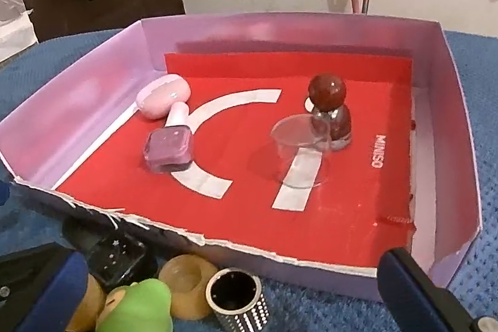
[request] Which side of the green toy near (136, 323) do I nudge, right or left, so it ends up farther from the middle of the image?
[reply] right
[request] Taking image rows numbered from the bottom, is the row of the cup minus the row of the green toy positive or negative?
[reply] positive
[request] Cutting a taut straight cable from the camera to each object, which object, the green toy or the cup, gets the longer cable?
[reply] the cup
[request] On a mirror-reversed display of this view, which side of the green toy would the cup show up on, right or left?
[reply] left
